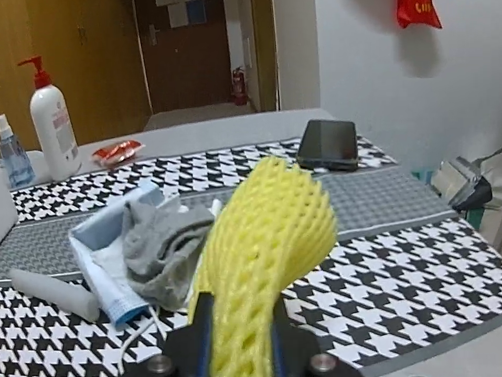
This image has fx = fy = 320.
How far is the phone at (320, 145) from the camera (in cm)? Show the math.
Physical size ~ 7.7 cm
Edge pixels: (299, 144), (357, 147)
Apparent size = sqrt((357 - 299)**2 + (147 - 144)**2) = 58 px
Distance = focal length * physical size / apparent size = 320 * 7.7 / 58 = 42.5 cm
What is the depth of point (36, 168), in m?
0.521
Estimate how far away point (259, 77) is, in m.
2.698
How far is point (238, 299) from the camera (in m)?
0.112
